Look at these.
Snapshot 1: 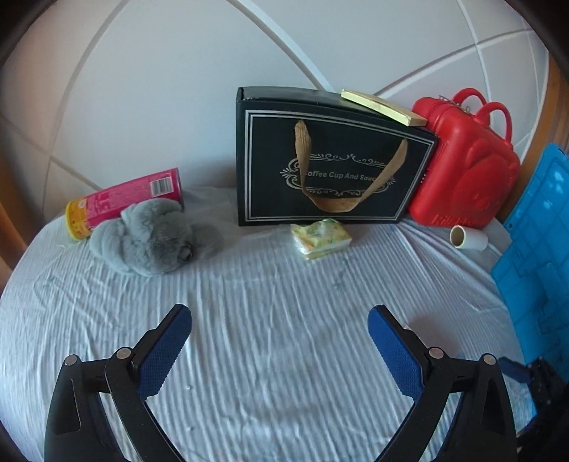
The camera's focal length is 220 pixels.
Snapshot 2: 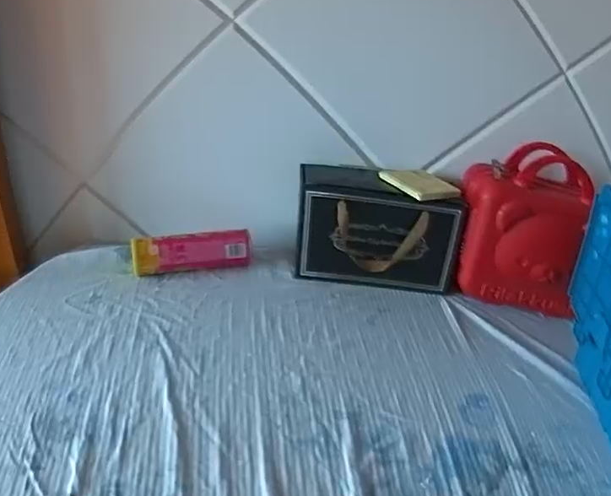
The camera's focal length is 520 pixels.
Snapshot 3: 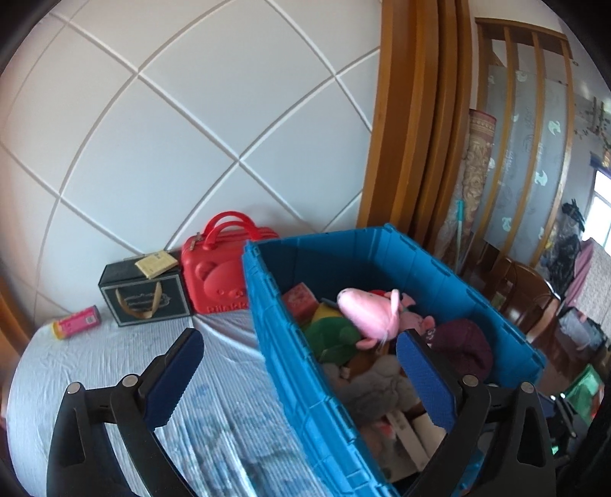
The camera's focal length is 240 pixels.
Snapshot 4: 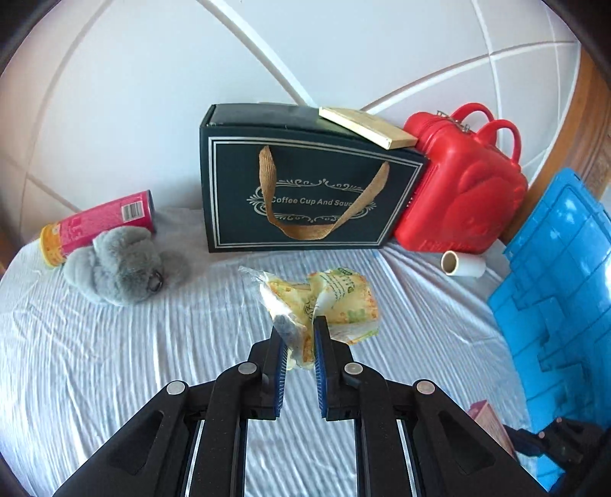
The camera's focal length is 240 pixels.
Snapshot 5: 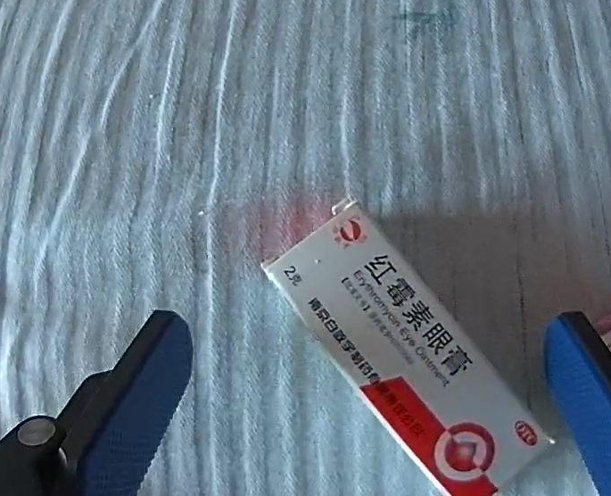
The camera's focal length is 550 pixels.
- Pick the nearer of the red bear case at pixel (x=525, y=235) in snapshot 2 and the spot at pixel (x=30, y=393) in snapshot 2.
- The spot at pixel (x=30, y=393) in snapshot 2
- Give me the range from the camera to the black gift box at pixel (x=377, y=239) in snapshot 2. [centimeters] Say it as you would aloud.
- Ninety centimetres
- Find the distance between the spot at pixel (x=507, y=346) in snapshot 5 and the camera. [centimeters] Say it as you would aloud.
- Thirteen centimetres
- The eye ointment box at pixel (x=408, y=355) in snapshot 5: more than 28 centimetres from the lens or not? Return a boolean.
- False
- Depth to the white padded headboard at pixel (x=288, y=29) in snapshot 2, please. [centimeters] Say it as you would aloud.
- Eighty-six centimetres
